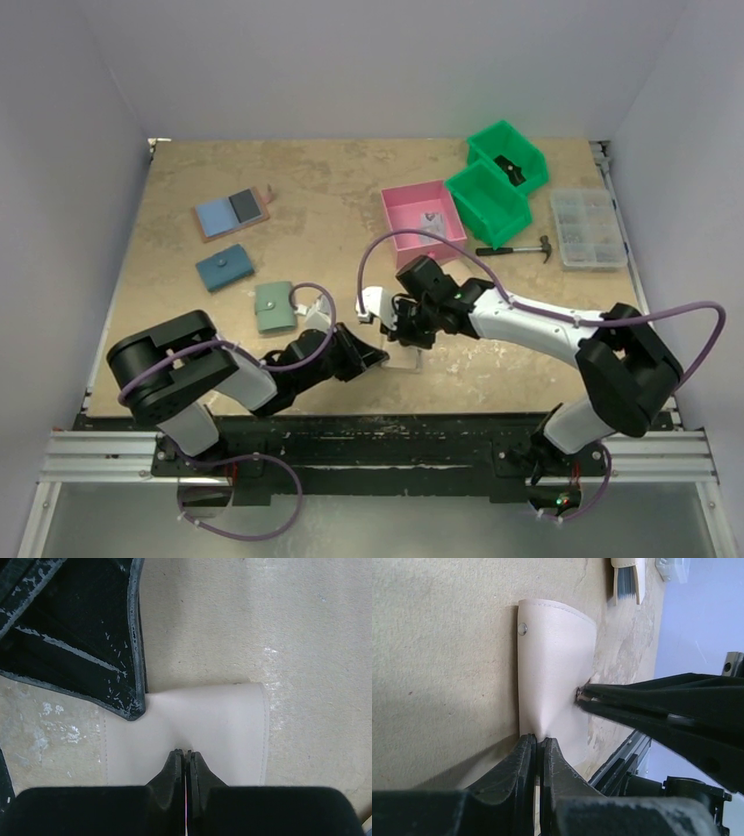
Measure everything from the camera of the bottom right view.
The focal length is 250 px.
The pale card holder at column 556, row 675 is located 40 millimetres from the end effector's fingertips.
